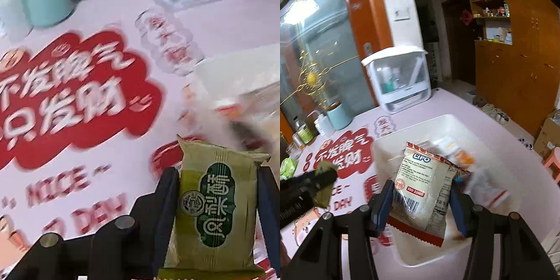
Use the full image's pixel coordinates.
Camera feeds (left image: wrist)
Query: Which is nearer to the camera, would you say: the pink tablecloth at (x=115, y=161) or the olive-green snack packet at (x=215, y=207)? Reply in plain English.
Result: Checking the pink tablecloth at (x=115, y=161) against the olive-green snack packet at (x=215, y=207), the one with less depth is the olive-green snack packet.
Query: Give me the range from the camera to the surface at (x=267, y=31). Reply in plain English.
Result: The camera's distance to the surface at (x=267, y=31) comes out to 457 millimeters.
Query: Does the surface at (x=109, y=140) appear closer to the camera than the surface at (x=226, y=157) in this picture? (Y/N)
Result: N.
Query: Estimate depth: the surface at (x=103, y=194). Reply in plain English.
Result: Looking through the camera, the surface at (x=103, y=194) is about 318 millimeters away.
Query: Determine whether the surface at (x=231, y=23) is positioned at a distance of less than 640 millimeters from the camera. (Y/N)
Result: Y.
